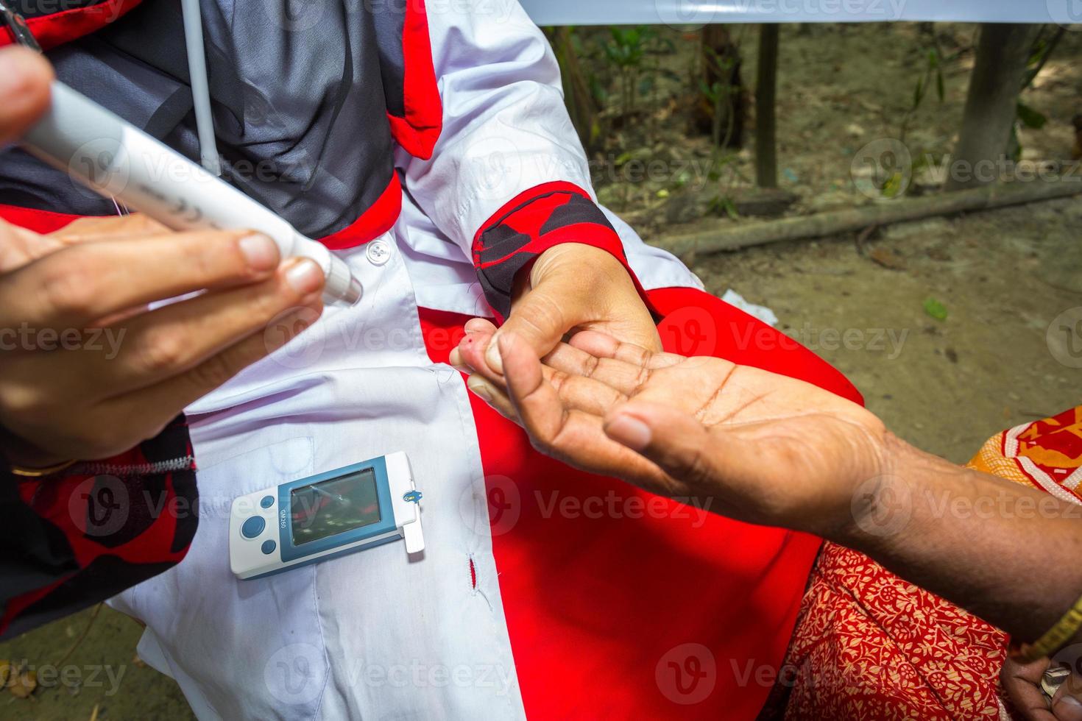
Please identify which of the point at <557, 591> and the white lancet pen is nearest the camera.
the white lancet pen
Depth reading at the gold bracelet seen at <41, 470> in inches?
10.2 in
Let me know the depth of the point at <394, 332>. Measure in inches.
15.1 in
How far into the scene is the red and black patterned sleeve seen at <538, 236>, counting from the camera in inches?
14.9 in
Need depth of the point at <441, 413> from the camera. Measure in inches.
14.3 in
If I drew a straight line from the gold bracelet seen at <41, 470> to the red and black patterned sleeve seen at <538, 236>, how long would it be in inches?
8.8 in
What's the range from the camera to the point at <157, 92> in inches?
13.2 in
